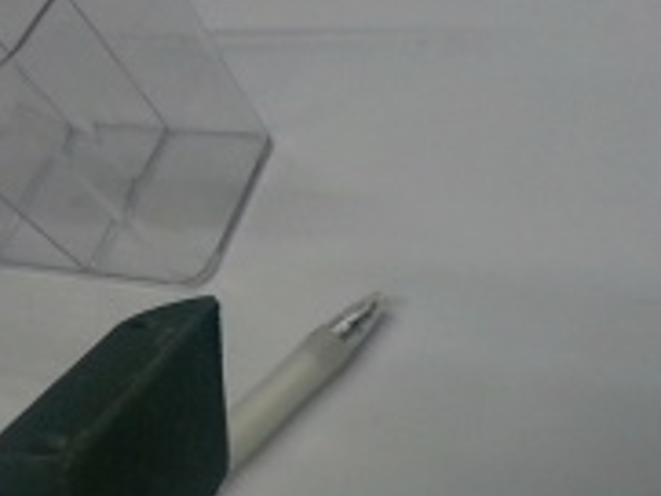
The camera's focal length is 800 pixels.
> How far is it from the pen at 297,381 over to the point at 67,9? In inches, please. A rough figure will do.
About 4 inches apart.
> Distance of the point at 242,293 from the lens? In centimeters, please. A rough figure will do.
The camera is 23 centimeters from the point at 242,293.
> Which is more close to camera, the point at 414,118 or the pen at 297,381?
The pen at 297,381 is closer to the camera.
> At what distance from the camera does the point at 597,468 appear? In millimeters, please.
I'd say 164 millimeters.
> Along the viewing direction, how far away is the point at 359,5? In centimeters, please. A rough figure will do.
29 centimeters, roughly.
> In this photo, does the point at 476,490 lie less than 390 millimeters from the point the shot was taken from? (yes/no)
Yes.
